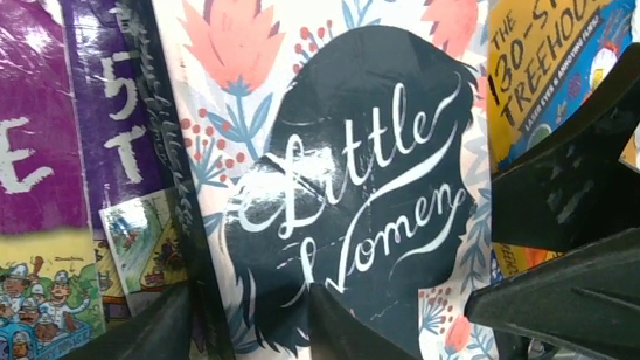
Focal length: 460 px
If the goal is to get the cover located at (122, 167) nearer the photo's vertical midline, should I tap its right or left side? left
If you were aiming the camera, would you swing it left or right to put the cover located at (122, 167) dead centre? left
